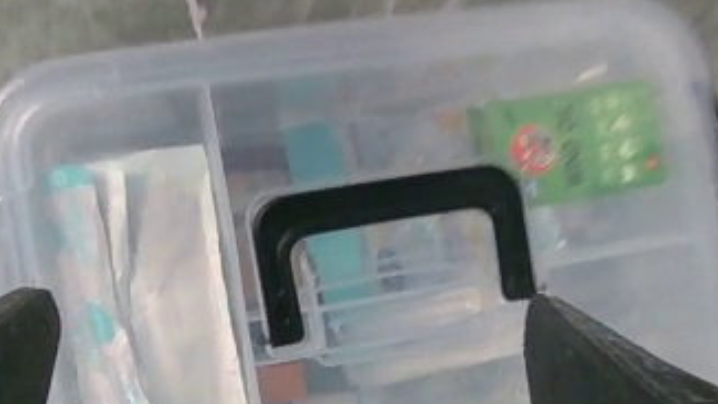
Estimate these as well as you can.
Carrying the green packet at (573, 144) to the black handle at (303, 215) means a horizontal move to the left in the frame.
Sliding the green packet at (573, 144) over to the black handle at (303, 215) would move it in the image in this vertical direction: down.
